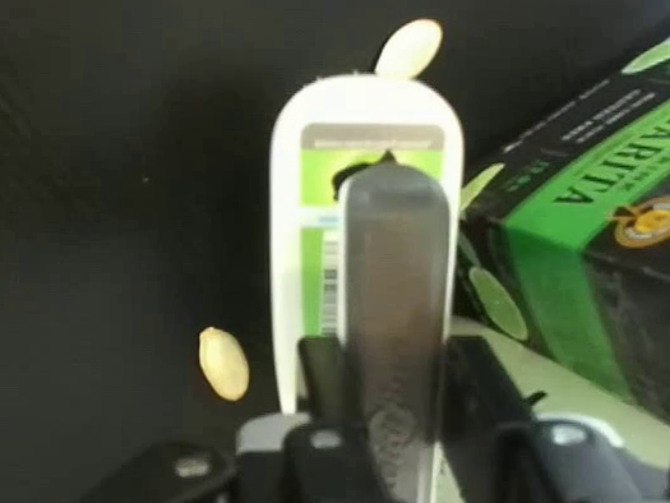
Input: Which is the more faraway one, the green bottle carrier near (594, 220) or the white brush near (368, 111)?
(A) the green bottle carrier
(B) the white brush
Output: (A)
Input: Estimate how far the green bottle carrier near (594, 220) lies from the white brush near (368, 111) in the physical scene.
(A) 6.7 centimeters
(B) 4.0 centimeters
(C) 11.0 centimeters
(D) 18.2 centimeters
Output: (A)
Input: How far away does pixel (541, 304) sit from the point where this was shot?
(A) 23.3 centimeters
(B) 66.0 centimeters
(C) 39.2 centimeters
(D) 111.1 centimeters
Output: (A)
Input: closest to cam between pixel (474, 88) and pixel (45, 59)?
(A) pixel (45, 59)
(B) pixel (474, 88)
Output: (A)
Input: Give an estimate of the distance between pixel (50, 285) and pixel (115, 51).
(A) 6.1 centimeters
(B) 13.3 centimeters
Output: (A)
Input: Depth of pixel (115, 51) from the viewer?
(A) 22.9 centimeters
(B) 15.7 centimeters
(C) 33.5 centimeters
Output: (A)
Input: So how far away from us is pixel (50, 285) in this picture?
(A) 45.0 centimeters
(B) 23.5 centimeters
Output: (B)
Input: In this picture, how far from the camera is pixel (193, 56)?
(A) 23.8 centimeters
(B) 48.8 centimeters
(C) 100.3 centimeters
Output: (A)
